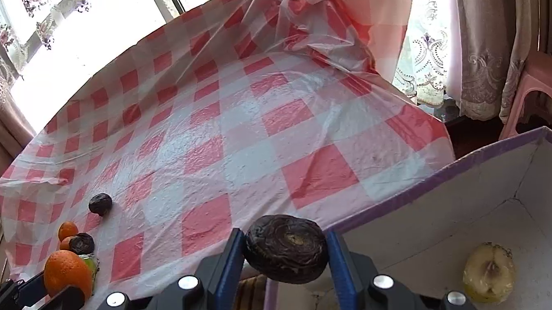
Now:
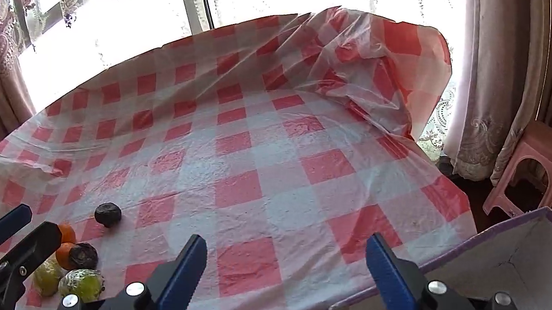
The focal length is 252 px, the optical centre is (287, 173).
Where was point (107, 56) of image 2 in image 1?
[90, 65]
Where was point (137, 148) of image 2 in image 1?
[127, 141]
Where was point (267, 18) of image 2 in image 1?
out of view
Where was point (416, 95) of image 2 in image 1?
[377, 30]
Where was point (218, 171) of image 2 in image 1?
[190, 143]
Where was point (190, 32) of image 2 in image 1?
[164, 22]
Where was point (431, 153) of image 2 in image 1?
[433, 97]
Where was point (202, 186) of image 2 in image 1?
[175, 159]
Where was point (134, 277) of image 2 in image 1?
[120, 253]
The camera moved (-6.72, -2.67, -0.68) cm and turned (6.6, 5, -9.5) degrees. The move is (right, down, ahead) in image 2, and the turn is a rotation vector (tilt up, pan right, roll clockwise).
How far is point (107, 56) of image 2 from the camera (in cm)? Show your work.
Match in image 1: (90, 65)
Lens distortion: too large to triangulate
Depth ≈ 55.7 cm
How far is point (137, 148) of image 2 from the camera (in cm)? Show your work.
Match in image 1: (127, 141)
Lens distortion: too large to triangulate
Depth ≈ 44.7 cm
